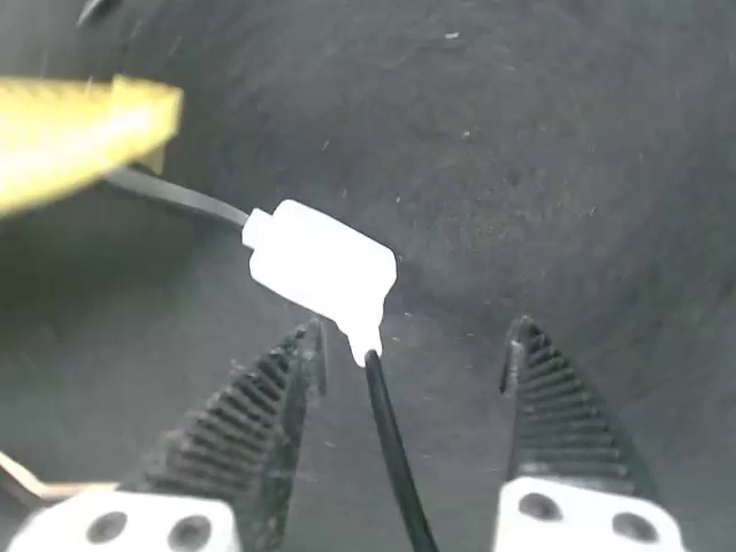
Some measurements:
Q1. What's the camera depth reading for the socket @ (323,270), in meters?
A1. 0.189 m.

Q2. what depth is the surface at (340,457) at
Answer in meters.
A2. 0.241 m.

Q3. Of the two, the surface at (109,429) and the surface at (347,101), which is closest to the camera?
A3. The surface at (347,101).

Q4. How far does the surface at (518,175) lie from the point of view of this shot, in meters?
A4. 0.196 m.

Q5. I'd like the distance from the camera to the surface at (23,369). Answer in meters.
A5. 0.220 m.

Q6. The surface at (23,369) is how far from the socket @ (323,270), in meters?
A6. 0.138 m.

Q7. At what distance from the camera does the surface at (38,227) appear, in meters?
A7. 0.199 m.

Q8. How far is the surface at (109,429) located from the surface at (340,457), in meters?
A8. 0.103 m.

